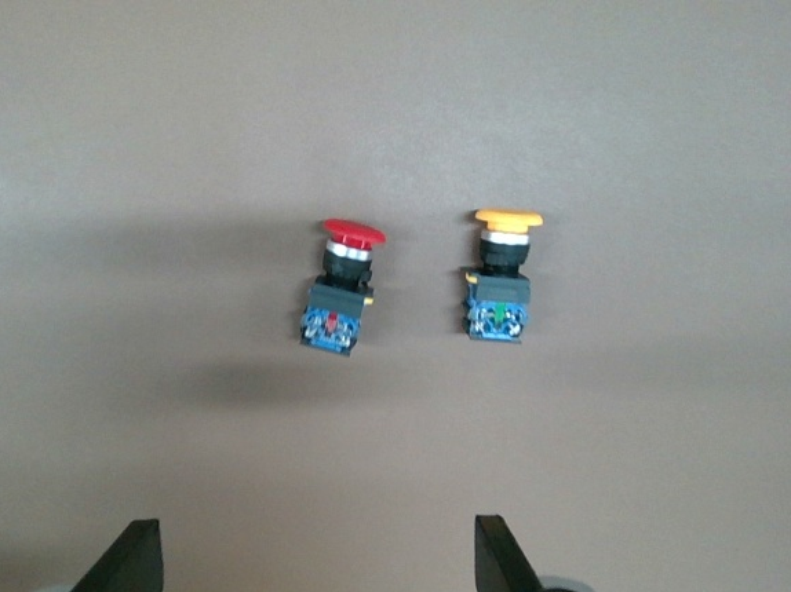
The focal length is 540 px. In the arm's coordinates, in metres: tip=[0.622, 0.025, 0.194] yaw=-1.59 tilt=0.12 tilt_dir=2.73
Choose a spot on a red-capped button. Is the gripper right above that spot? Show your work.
Red-capped button: at (354, 234)
Where the gripper would land: (347, 355)
Error right in the picture ≈ 0.006 m
Error up in the picture ≈ 0.082 m
Picture right, in the arm's axes = (cos(yaw), sin(yaw)) = (cos(-1.59), sin(-1.59)) = (-0.019, -1.000)
Picture up, in the arm's axes = (-sin(yaw), cos(yaw)) = (1.000, -0.019)
Move = error right × picture right + error up × picture up = 0.006 × (-0.019, -1.000) + 0.082 × (1.000, -0.019) = (0.082, -0.008) m
New position = tip + move = (0.622, 0.025) + (0.082, -0.008) = (0.704, 0.017) m
Length of the move = √(0.082² + (-0.008)²) = 0.082 m
Lined up (within 0.02 m)? 0.082 ≥ 0.02, so no
